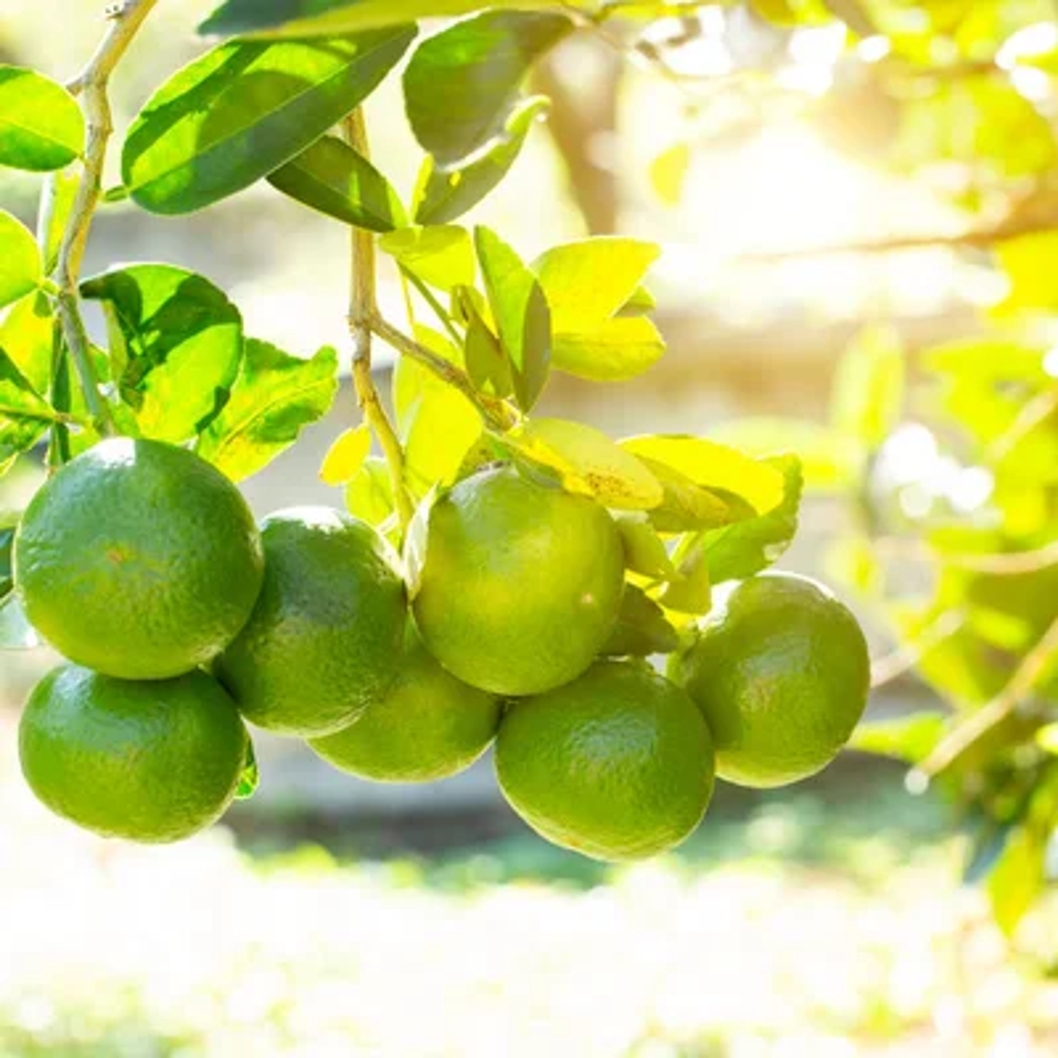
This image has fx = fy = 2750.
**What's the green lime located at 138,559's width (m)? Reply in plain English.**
Approximately 0.046m.

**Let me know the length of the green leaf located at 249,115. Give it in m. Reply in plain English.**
I'd say 0.062m.

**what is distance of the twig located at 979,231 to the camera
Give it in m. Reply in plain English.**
The twig located at 979,231 sits about 1.018m away.

